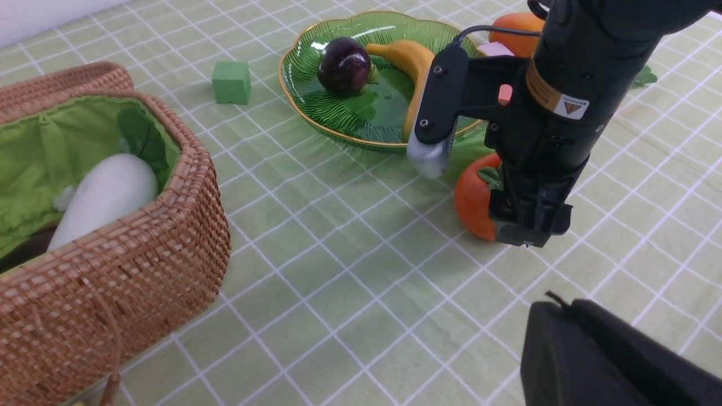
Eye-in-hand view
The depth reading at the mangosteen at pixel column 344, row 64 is 58.0cm.
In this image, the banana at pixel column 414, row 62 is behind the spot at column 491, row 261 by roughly 12.4cm.
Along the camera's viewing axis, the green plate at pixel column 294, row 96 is 59.1cm out.
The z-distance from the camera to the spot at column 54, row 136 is 39.8cm.
